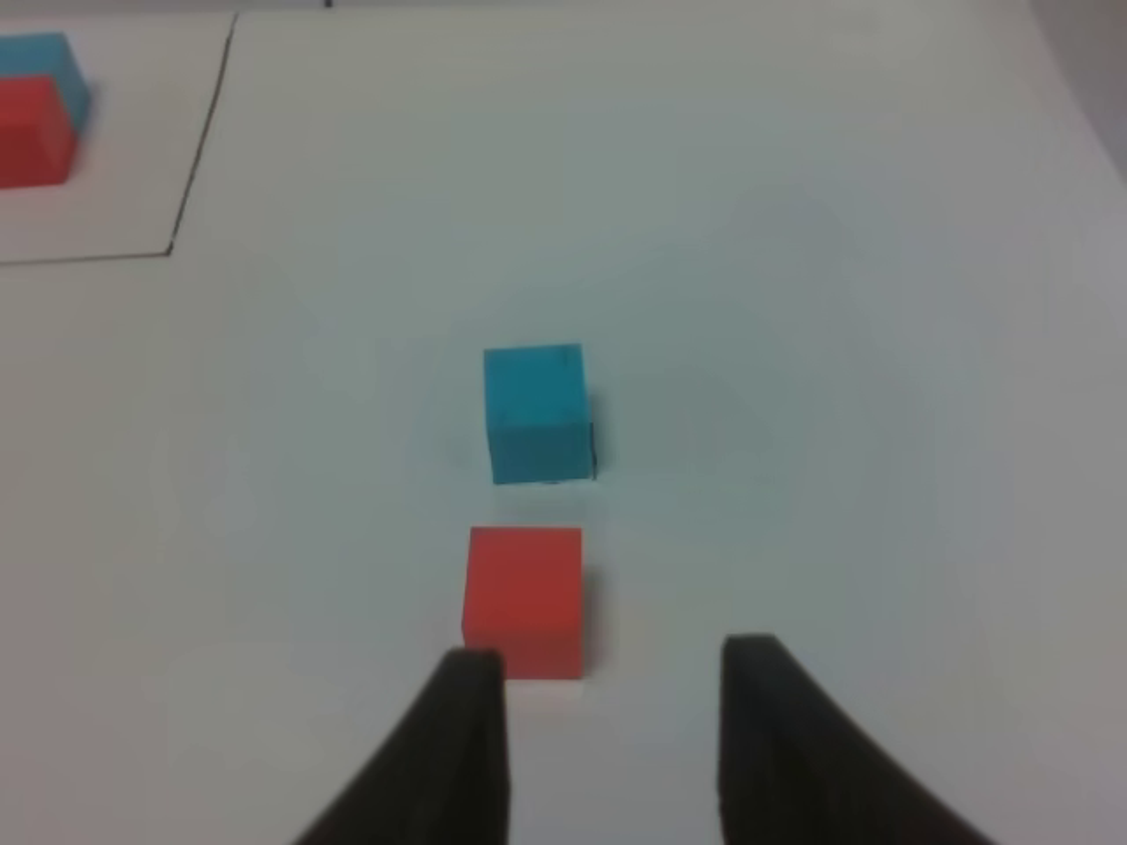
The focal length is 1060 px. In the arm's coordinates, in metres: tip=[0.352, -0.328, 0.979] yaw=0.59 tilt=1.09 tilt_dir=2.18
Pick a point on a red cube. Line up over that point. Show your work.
Red cube: pixel (522, 601)
Spot straight below the gripper: below the picture
Offset right in the picture ≈ -0.026 m
Offset up in the picture ≈ 0.136 m
Picture right, in the arm's axes = (cos(yaw), sin(yaw)) = (cos(0.59), sin(0.59)) = (0.831, 0.556)
Picture up, in the arm's axes = (-sin(yaw), cos(yaw)) = (-0.556, 0.831)
Move = offset right × picture right + offset up × picture up = -0.026 × (0.831, 0.556) + 0.136 × (-0.556, 0.831) = (-0.097, 0.099) m
Target = tip + move = (0.352, -0.328) + (-0.097, 0.099) = (0.255, -0.229) m
Distance to move = √((-0.097)² + 0.099²) = 0.139 m
Already lined up (within 0.02 m)? 0.139 ≥ 0.02, so no
